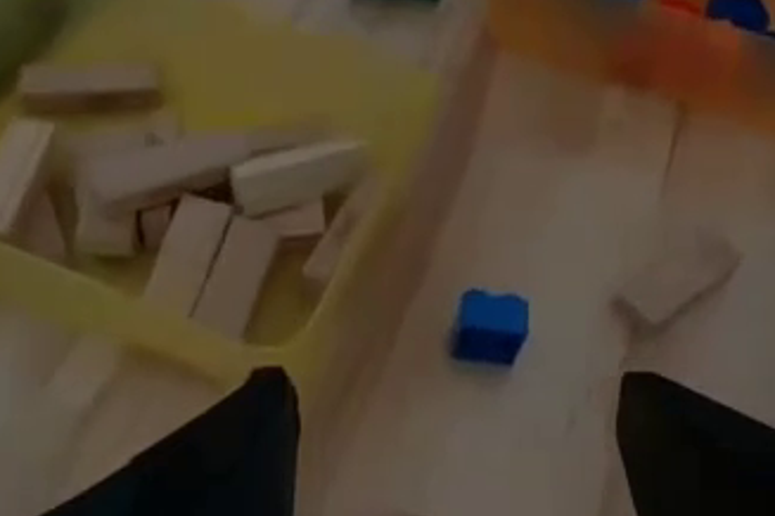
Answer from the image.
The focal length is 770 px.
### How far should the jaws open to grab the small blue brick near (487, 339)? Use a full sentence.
The span of the small blue brick near (487, 339) from edge to edge is 3.4 centimeters.

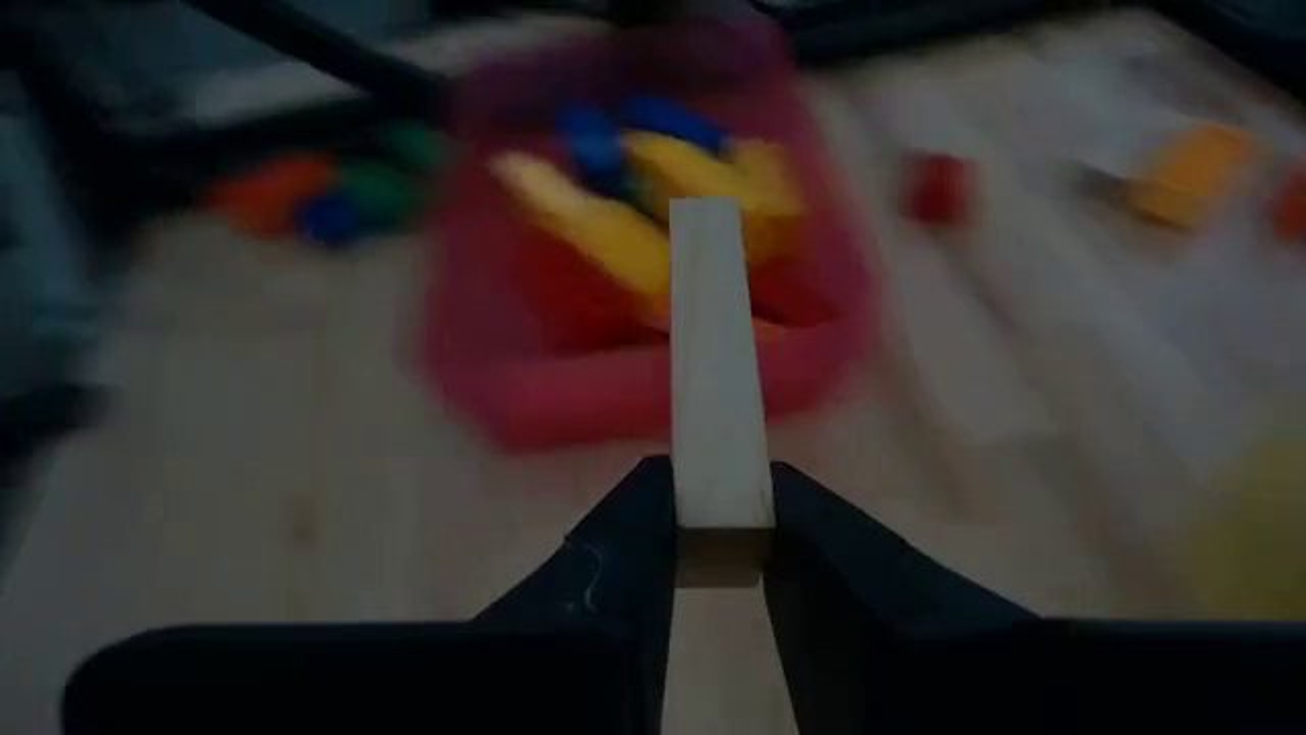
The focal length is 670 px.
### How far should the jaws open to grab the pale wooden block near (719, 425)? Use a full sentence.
The span of the pale wooden block near (719, 425) from edge to edge is 1.3 centimeters.

